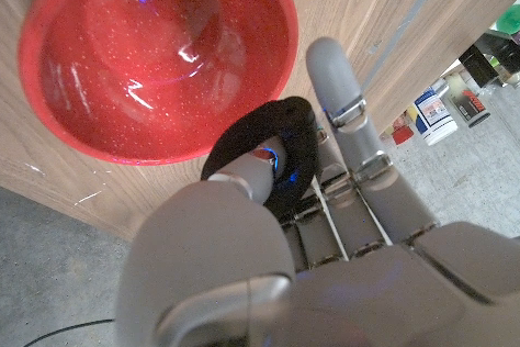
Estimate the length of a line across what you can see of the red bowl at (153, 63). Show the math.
Real size ≈ 15.7 cm
Edges: (21, 77), (287, 77)
Size in the image = 287 - 21 = 266 px
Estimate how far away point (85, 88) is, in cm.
16.1
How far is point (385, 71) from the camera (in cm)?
39.6
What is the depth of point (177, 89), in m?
0.21
